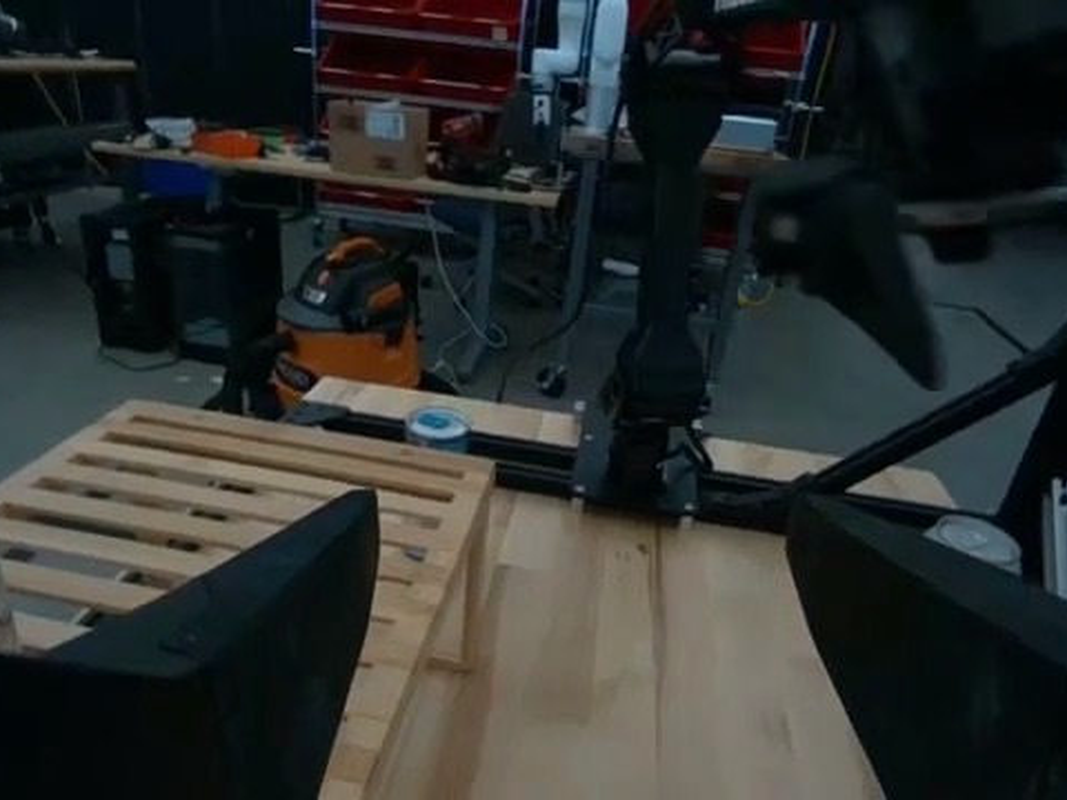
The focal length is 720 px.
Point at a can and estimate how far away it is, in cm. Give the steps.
Location: (439, 425)
Edge pixels: (405, 423), (466, 432)
Apparent span = sqrt((466 - 405)^2 + (432 - 423)^2) = 62 px
Actual span ≈ 4.8 cm
Depth = focal length * actual span / apparent span = 720 * 4.8 / 62 = 55.7 cm
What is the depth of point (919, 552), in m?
0.08
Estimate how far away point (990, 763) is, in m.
0.07
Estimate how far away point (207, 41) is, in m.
3.87
